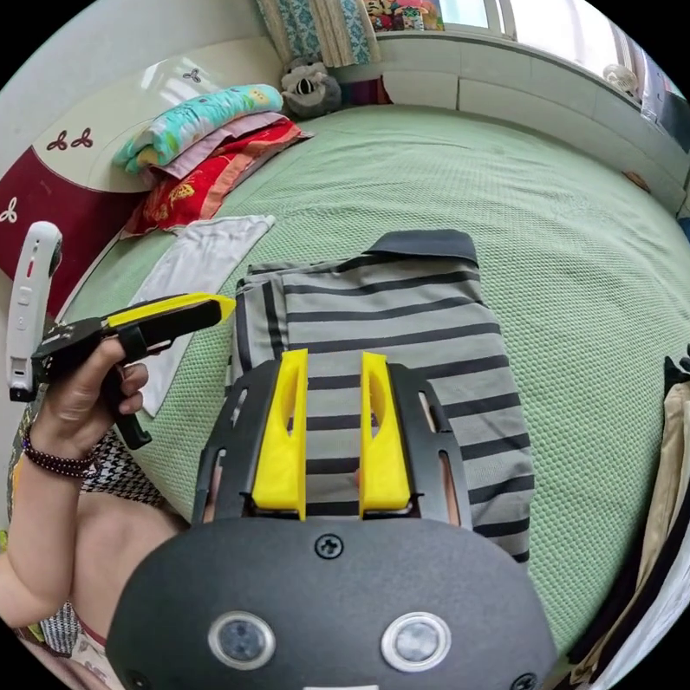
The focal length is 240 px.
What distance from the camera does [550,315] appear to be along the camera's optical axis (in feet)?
0.74

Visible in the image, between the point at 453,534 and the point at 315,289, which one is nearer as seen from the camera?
the point at 453,534

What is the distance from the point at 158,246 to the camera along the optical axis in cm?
49.1

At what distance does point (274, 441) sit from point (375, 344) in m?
0.18

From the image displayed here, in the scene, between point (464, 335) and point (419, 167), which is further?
point (419, 167)

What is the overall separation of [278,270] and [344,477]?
9.92 inches

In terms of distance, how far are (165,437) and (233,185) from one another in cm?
63.5

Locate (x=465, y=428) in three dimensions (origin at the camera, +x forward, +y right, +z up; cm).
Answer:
(18.4, 10.3, -6.9)

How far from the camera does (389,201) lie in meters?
0.36

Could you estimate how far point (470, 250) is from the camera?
0.802ft

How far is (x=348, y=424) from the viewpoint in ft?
0.69

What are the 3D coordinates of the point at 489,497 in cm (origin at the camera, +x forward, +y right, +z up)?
(14.9, 11.6, -11.8)

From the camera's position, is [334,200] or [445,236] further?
[334,200]

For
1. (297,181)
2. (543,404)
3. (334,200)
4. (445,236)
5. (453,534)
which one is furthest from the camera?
(297,181)

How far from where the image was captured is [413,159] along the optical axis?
0.46 meters

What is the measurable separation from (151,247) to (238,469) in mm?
732

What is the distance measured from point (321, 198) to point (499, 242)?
31.2 centimetres

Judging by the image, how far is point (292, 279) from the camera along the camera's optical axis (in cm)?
28.5

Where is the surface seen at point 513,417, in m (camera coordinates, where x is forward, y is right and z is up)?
(0.175, 0.147, -0.060)

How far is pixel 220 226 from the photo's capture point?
0.43 metres

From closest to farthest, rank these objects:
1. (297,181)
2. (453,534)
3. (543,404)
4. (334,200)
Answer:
1. (453,534)
2. (543,404)
3. (334,200)
4. (297,181)

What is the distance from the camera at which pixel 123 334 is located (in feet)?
0.48

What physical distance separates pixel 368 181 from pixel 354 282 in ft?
0.94
